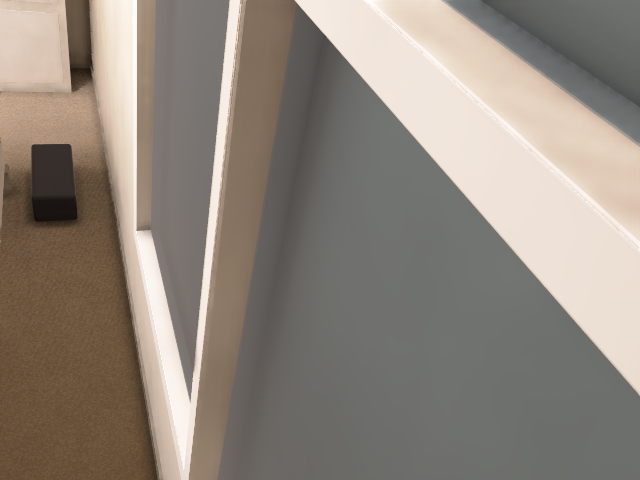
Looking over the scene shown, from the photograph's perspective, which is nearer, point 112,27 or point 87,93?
point 112,27

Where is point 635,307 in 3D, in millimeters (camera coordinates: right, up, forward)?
(74, -16, 138)

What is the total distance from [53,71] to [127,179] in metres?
1.756

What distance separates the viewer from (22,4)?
3149mm

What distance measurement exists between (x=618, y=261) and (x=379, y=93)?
0.129 m

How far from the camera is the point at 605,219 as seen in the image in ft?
0.472

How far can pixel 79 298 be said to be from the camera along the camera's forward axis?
231.9cm

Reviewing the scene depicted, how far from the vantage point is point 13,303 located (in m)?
2.236

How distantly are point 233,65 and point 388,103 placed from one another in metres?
0.241

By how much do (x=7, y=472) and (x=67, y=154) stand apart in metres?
1.558

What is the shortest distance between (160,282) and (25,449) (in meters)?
0.995

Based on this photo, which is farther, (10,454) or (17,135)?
(17,135)

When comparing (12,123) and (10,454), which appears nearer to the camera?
(10,454)

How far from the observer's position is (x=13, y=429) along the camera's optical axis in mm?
1854

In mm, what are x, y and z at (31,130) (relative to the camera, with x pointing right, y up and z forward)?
(-1555, 590, 3154)

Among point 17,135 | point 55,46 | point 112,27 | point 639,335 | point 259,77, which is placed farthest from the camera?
point 55,46

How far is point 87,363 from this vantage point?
2.095m

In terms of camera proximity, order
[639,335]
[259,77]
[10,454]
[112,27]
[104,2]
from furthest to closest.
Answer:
[104,2] > [112,27] > [10,454] > [259,77] > [639,335]

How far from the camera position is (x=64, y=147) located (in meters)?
2.850

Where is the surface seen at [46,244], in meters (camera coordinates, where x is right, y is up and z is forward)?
(-1.175, -0.019, 2.514)

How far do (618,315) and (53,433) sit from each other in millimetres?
2048

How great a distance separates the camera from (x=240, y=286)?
60.1 cm

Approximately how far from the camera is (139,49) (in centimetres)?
107.4
